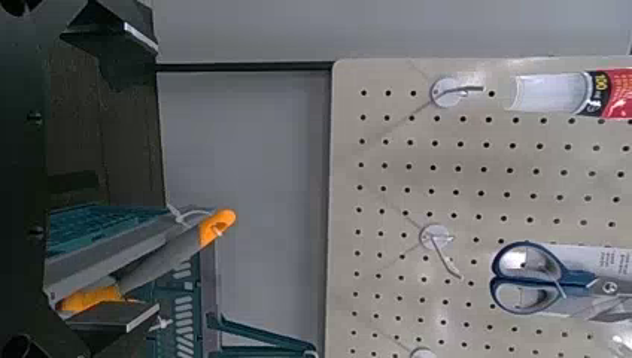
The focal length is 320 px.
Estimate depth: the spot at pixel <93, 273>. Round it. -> 19 centimeters or so.
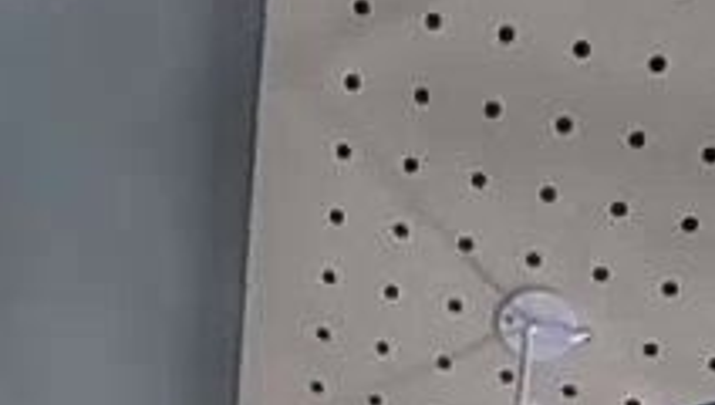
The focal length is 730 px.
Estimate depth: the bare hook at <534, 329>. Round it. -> 30 centimeters or so.
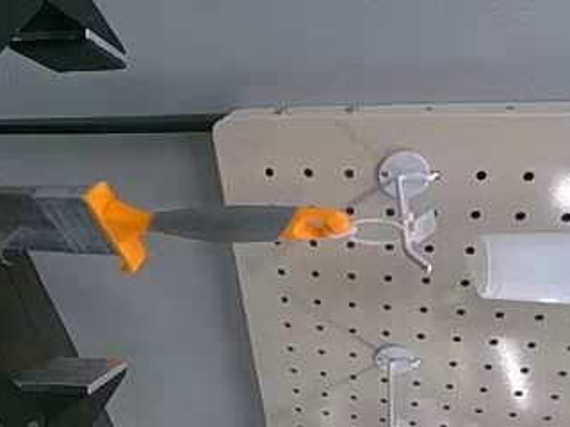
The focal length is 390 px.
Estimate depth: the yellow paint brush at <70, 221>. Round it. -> 23 centimeters or so.
